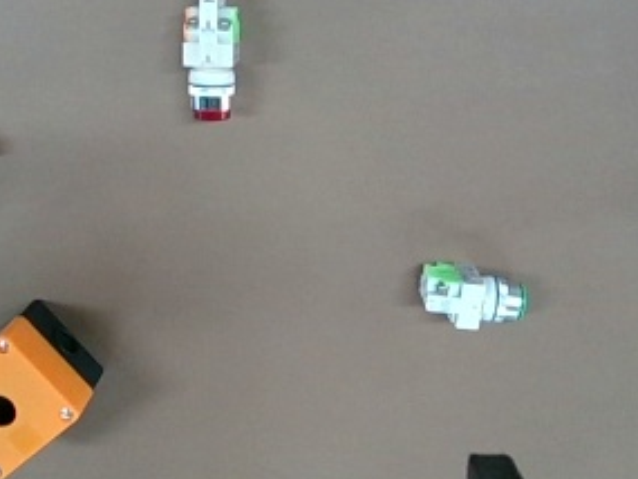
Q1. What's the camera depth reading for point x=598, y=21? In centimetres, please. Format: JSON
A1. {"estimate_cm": 52.8}

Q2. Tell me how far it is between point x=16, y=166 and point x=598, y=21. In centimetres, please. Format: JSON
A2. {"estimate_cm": 38.1}

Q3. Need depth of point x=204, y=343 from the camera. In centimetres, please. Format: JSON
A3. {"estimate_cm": 59.7}

